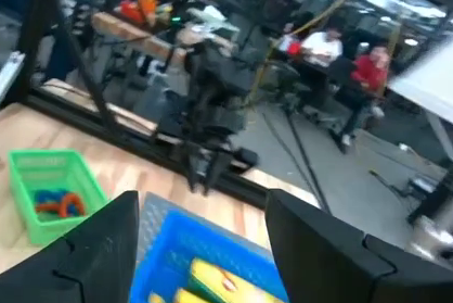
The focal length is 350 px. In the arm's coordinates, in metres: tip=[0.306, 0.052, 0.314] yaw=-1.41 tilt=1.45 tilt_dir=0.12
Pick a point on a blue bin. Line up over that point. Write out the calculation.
Blue bin: at (186, 240)
Spot straight below the gripper: below the picture
Error right in the picture ~ 0.055 m
Error up in the picture ~ 0.161 m
Picture right, in the arm's axes = (cos(yaw), sin(yaw)) = (cos(-1.41), sin(-1.41)) = (0.160, -0.987)
Picture up, in the arm's axes = (-sin(yaw), cos(yaw)) = (0.987, 0.160)
Move = error right * picture right + error up * picture up = 0.055 * (0.160, -0.987) + 0.161 * (0.987, 0.160) = (0.168, -0.029) m
New position = tip + move = (0.306, 0.052) + (0.168, -0.029) = (0.474, 0.023) m
Distance to move = sqrt(0.168**2 + (-0.029)**2) = 0.170 m
Lined up to begin with (within 0.02 m)? 0.170 >= 0.02, so no
